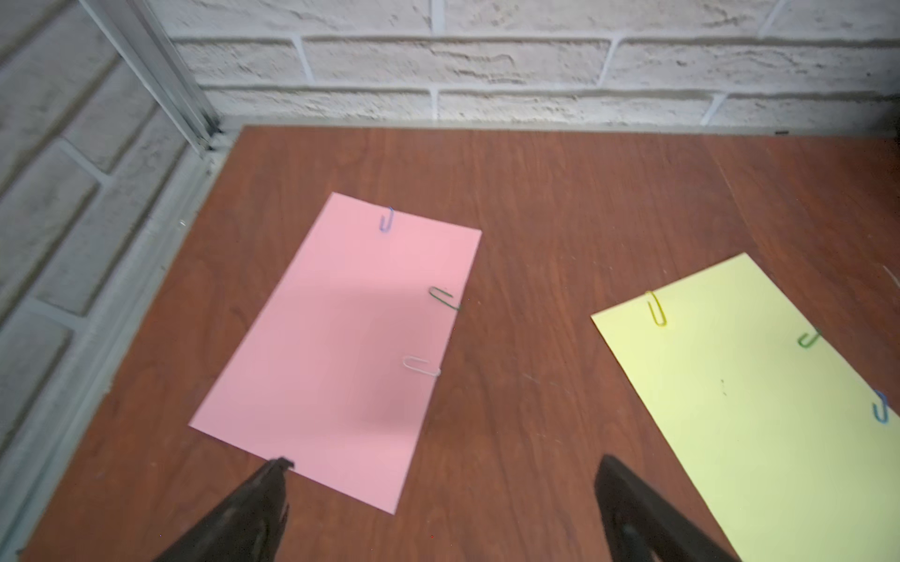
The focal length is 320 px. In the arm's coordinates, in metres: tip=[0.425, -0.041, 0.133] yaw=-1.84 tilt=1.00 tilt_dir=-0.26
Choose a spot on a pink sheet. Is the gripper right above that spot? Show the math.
Pink sheet: pixel (336, 340)
Where the gripper would land: (446, 479)
Error right in the image ≈ -0.086 m
Error up in the image ≈ 0.091 m
Image right, in the arm's axes = (cos(yaw), sin(yaw)) = (cos(-1.84), sin(-1.84)) = (-0.266, -0.964)
Image up, in the arm's axes = (-sin(yaw), cos(yaw)) = (0.964, -0.266)
Move = error right × image right + error up × image up = -0.086 × (-0.266, -0.964) + 0.091 × (0.964, -0.266) = (0.111, 0.059) m
Target = tip + move = (0.425, -0.041) + (0.111, 0.059) = (0.536, 0.018) m
Distance to move = √(0.111² + 0.059²) = 0.126 m
Lined up (within 0.02 m)? 0.126 ≥ 0.02, so no
